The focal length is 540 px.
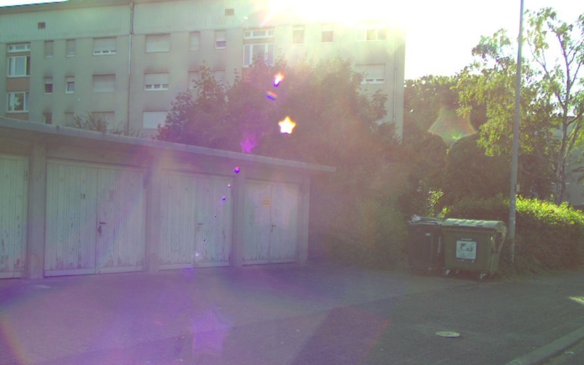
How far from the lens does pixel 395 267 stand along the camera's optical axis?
1570 cm

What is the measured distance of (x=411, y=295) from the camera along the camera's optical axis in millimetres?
10301

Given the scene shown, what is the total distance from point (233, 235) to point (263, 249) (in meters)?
1.31

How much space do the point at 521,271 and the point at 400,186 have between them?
4.23 m

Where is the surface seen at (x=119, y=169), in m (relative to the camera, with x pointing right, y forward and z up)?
(-3.74, 11.39, 0.29)

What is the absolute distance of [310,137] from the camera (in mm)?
16862

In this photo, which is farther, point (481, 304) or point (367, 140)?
point (367, 140)

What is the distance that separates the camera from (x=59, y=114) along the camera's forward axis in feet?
128

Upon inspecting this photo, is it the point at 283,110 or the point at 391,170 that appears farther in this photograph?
the point at 391,170

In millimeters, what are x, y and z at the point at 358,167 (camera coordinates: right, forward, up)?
(1853, 16178, 400)

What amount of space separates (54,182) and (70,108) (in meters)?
31.4

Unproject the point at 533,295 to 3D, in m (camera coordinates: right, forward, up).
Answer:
(4.72, 11.54, -2.19)

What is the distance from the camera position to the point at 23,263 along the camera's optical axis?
962 centimetres

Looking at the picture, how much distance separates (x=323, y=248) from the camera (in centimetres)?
1623

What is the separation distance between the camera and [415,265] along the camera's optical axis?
14326mm

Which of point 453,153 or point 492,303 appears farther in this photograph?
point 453,153

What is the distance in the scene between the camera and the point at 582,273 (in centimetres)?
1655

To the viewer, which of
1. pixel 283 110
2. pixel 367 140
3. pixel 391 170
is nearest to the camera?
pixel 283 110

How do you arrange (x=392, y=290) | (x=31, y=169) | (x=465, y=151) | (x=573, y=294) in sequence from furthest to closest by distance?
1. (x=465, y=151)
2. (x=573, y=294)
3. (x=392, y=290)
4. (x=31, y=169)

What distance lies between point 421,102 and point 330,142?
46288 millimetres

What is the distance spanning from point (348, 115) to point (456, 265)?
5350 millimetres

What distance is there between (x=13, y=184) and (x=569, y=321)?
9674 mm

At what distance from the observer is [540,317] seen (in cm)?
912
